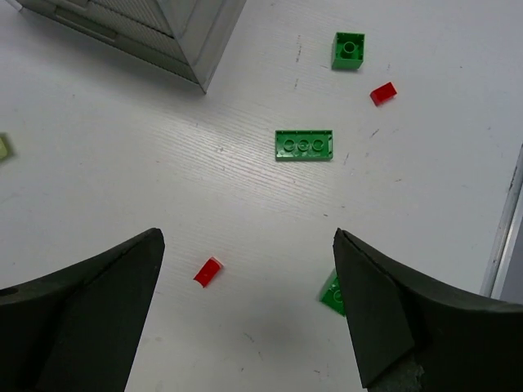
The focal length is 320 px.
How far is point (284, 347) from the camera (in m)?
0.36
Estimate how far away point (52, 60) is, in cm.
37.8
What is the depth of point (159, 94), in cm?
37.3
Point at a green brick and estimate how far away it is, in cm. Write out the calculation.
Position in the image: (349, 44)
Edge pixels: (333, 50), (364, 50)
Size in pixels = 364 - 333 = 31 px
Real size ~ 3.5 cm
Depth = focal length * real size / size in pixels = 320 * 3.5 / 31 = 36.1 cm
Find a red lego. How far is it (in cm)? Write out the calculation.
Position in the image: (382, 94)
Edge pixels: (372, 100), (394, 87)
Size in pixels = sqrt((394 - 372)**2 + (100 - 87)**2) = 26 px
Real size ~ 2.8 cm
Depth = focal length * real size / size in pixels = 320 * 2.8 / 26 = 34.5 cm
